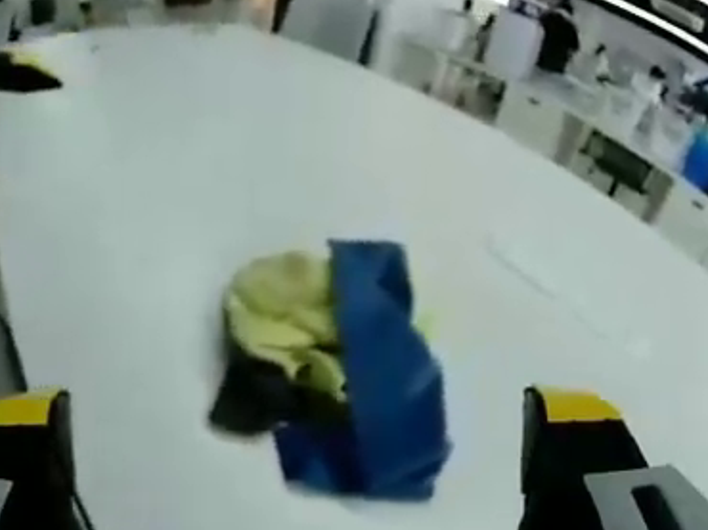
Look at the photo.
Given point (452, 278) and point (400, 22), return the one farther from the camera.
Point (400, 22).
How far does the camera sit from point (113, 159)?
Approx. 51.8 centimeters.
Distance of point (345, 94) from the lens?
Approx. 102.0 centimeters.
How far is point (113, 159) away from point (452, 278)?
Approx. 51.2 centimeters.
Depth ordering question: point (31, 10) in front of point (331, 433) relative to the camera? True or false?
False.
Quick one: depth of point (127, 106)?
Approx. 67.4 centimeters.
